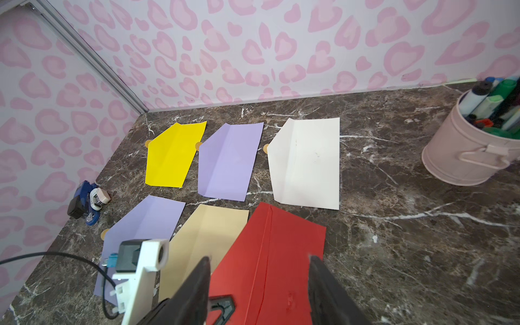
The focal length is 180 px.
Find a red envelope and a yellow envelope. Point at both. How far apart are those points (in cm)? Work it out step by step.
Red envelope: pixel (260, 273), depth ≈ 22.3 cm
Yellow envelope: pixel (172, 150), depth ≈ 56.7 cm
Difference in the image plane ≈ 31.6 cm
Depth difference = 56.7 - 22.3 = 34.4 cm
Total distance = √(difference in the image plane² + depth difference²) = √(31.6² + 34.4²) = 46.7 cm
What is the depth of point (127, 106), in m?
0.73
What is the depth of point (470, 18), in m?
0.35
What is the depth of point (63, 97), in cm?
56.6
